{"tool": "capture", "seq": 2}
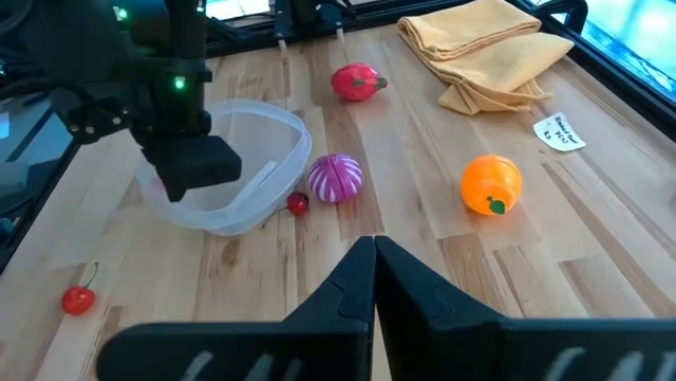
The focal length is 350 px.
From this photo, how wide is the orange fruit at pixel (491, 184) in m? about 0.053 meters
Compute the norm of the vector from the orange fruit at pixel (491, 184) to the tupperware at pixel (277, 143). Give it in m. about 0.198 meters
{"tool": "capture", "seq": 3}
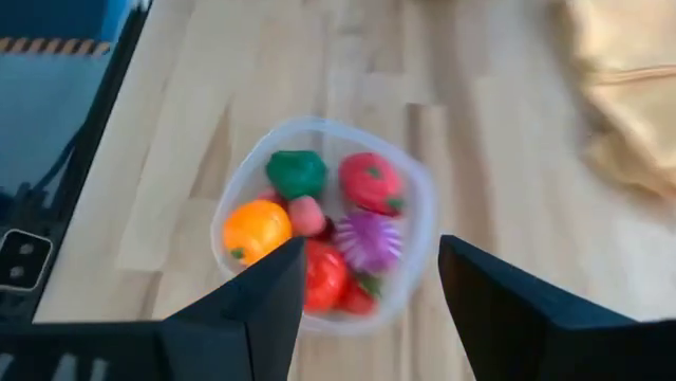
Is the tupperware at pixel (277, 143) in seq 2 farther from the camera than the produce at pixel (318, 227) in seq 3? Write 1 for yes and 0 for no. 1
